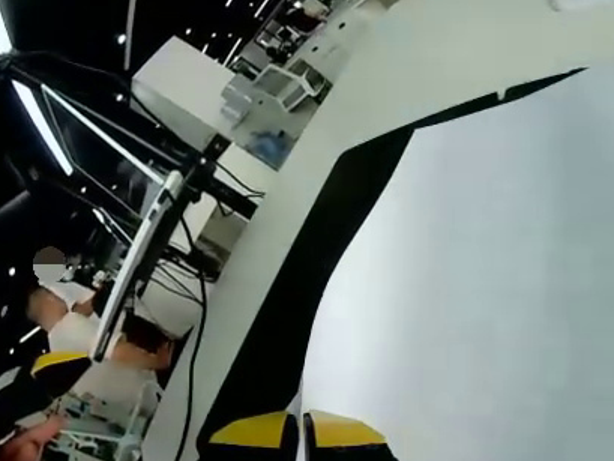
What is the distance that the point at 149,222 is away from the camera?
35.7 cm

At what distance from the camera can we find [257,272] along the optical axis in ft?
1.07

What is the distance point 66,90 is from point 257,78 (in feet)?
10.02

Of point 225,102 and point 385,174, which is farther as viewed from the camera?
point 225,102

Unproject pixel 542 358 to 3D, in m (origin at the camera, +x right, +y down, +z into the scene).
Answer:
(0.074, 0.036, 0.072)

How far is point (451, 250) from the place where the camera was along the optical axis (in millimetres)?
136

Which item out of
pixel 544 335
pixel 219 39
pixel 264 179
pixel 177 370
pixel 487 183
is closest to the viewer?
pixel 544 335

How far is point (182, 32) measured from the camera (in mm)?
4102

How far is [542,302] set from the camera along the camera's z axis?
0.274 feet

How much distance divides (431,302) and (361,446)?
0.236 ft

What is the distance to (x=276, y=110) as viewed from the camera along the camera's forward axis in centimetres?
336.3

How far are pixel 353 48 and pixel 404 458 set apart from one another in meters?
2.64

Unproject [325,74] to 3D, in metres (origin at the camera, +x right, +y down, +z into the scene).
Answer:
(0.174, -1.431, 2.643)

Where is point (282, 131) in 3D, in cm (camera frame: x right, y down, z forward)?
(-27.4, -119.2, 366.2)

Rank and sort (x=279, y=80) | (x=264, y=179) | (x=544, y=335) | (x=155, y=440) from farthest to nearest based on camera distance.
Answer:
(x=279, y=80) → (x=264, y=179) → (x=155, y=440) → (x=544, y=335)

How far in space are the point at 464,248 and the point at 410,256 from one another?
0.03 meters

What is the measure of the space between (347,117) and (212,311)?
0.988ft

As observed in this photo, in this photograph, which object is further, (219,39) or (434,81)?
(219,39)

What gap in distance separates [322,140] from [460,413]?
38.3 cm

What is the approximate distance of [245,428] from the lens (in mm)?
83

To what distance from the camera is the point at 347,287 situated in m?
0.19

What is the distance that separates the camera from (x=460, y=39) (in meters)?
0.27

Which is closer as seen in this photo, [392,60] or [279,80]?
[392,60]
